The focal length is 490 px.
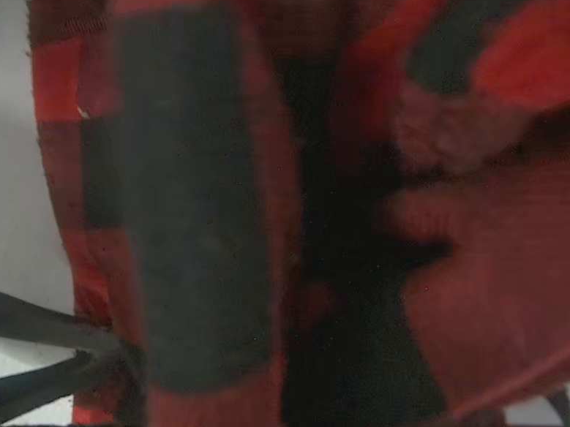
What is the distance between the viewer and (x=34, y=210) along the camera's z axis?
197 millimetres

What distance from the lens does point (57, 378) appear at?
17.5 centimetres

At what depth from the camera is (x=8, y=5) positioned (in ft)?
0.61

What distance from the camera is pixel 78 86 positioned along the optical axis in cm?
17.4

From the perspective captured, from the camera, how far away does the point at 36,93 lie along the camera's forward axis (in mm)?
176

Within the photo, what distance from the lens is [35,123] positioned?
19.2 centimetres

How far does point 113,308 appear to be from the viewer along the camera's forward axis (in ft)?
0.62

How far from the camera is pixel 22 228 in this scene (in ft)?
0.65
